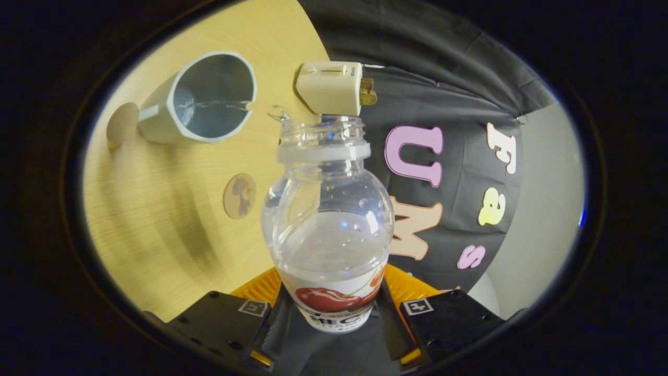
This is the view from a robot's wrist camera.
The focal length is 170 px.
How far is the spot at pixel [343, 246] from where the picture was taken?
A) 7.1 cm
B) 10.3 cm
A
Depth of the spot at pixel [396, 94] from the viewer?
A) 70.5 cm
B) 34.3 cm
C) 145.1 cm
A
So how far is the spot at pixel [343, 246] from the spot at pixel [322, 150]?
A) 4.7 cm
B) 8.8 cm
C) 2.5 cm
A
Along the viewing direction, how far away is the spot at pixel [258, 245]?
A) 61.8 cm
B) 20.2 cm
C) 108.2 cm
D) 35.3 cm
D
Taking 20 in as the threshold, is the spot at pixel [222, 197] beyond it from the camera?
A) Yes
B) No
B
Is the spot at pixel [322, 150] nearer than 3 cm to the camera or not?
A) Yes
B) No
B
